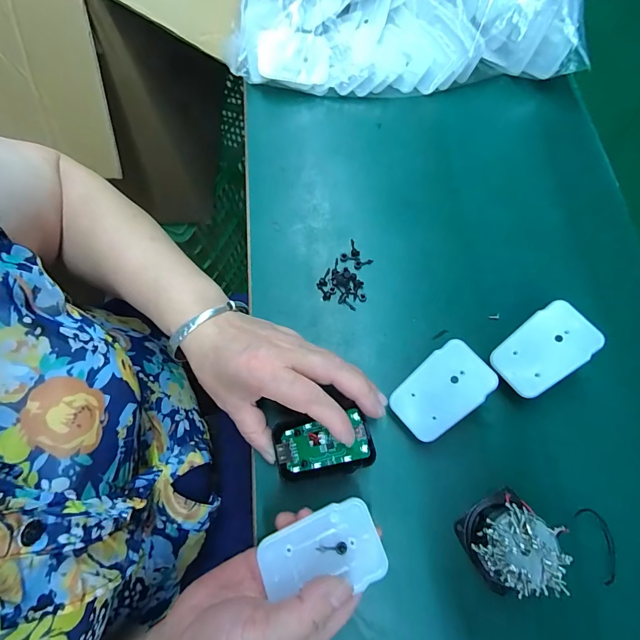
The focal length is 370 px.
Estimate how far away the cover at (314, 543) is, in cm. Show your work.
Edges: (262, 580), (379, 536)
Physical size ≈ 7.4 cm
Apparent size = √((379 − 262)² + (580 − 536)²) = 125 px
Distance from the camera = focal length × physical size ÷ apparent size = 370 × 7.4 ÷ 125 = 21.9 cm
